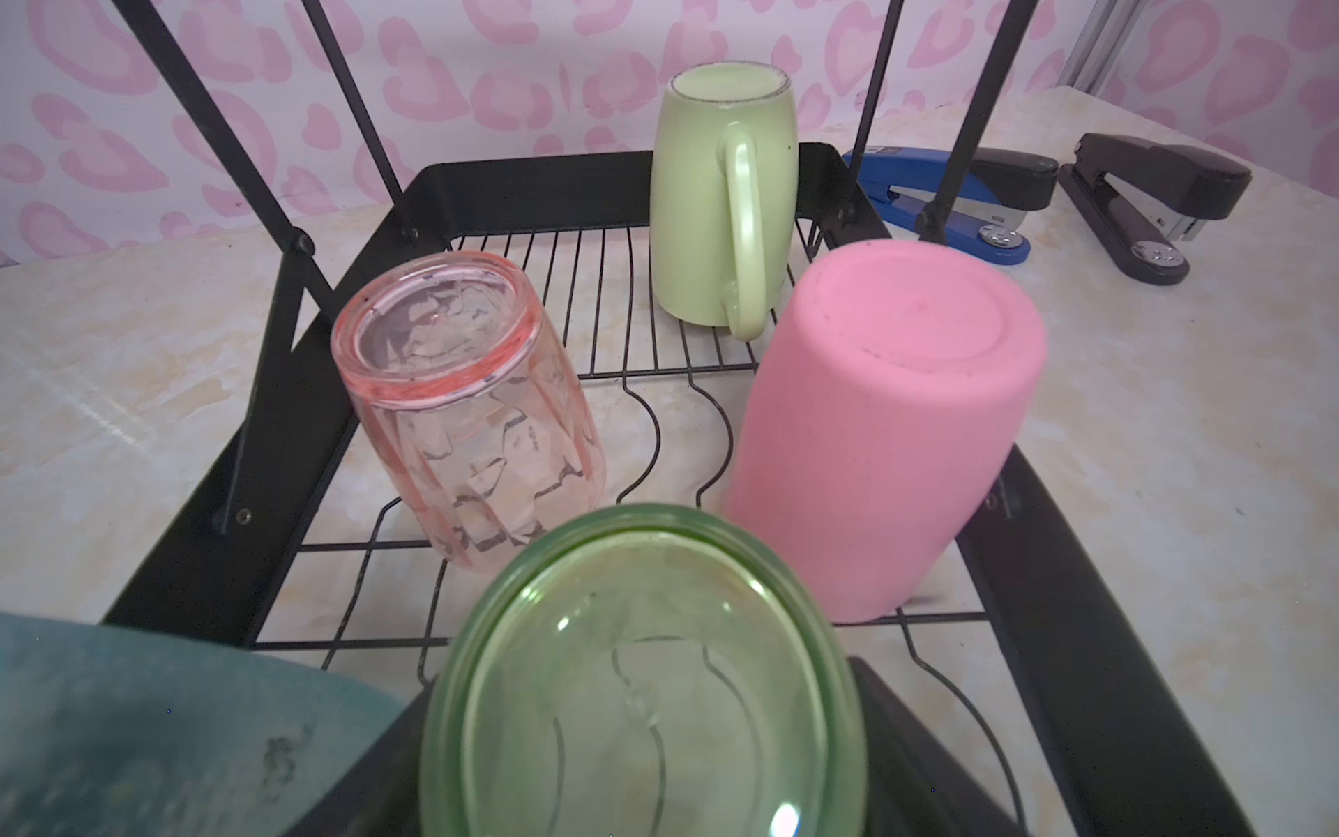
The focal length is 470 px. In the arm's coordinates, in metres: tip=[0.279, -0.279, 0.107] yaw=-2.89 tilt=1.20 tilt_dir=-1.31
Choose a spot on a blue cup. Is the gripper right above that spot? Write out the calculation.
Blue cup: pixel (145, 724)
Where the gripper would land: (655, 770)
Gap right in the picture ≈ -0.086 m
Gap up in the picture ≈ -0.007 m (measured in the arm's xy plane; from this camera angle, the point appears above the landing spot)
Picture right, in the arm's axes = (cos(yaw), sin(yaw)) = (cos(-2.89), sin(-2.89)) = (-0.969, -0.249)
Picture up, in the arm's axes = (-sin(yaw), cos(yaw)) = (0.249, -0.969)
Move = gap right × picture right + gap up × picture up = -0.086 × (-0.969, -0.249) + (-0.007) × (0.249, -0.969) = (0.082, 0.028) m
Goal = tip + move = (0.279, -0.279) + (0.082, 0.028) = (0.361, -0.251) m
Length of the move = √(0.082² + 0.028²) = 0.087 m
Lined up (within 0.02 m)? 0.087 ≥ 0.02, so no
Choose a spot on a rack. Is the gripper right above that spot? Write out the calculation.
Rack: pixel (1072, 579)
Where the gripper would land: (655, 770)
Gap right in the picture ≈ 0.125 m
Gap up in the picture ≈ 0.032 m
Picture right, in the arm's axes = (cos(yaw), sin(yaw)) = (cos(-2.89), sin(-2.89)) = (-0.969, -0.249)
Picture up, in the arm's axes = (-sin(yaw), cos(yaw)) = (0.249, -0.969)
Move = gap right × picture right + gap up × picture up = 0.125 × (-0.969, -0.249) + 0.032 × (0.249, -0.969) = (-0.113, -0.062) m
Goal = tip + move = (0.279, -0.279) + (-0.113, -0.062) = (0.166, -0.341) m
Length of the move = √((-0.113)² + (-0.062)²) = 0.129 m
Lined up (within 0.02 m)? 0.129 ≥ 0.02, so no
